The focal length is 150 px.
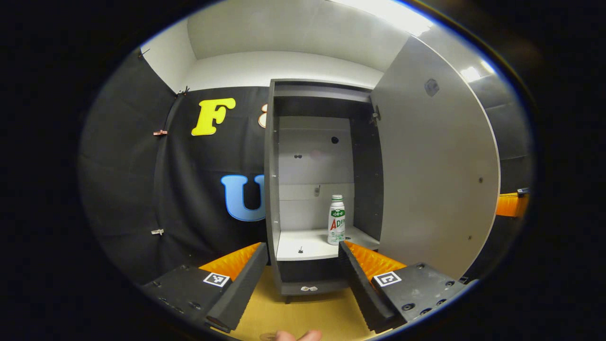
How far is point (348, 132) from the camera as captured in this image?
28.74 inches

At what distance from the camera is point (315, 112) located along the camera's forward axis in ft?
2.100

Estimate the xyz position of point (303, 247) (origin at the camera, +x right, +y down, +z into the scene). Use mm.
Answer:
(5, 288, 453)

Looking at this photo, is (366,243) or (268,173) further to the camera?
(366,243)

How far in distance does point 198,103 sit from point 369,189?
121.3 cm

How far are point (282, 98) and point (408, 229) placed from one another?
579 mm

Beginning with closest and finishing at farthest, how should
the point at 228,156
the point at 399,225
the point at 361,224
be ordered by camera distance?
the point at 399,225, the point at 361,224, the point at 228,156

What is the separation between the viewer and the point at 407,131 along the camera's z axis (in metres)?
0.297

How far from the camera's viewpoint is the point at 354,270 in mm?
84

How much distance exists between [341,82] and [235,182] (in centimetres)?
76.3

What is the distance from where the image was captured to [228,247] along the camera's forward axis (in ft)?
2.449

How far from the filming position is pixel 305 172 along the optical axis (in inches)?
27.00

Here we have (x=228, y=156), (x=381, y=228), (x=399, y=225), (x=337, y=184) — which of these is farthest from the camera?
(x=228, y=156)

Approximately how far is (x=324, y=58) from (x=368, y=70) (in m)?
0.451

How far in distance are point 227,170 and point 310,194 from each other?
500 millimetres

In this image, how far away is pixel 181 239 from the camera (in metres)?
0.670

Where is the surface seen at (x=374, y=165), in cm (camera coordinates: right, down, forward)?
(26.1, -2.7, 50.0)

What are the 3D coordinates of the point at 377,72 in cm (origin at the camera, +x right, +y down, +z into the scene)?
(76.8, -114.9, 106.7)

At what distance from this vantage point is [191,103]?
30.44 inches

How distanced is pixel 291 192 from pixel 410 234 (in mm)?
507

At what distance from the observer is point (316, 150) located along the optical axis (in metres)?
0.702

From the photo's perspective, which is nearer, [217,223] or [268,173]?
[268,173]

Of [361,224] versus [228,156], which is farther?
[228,156]
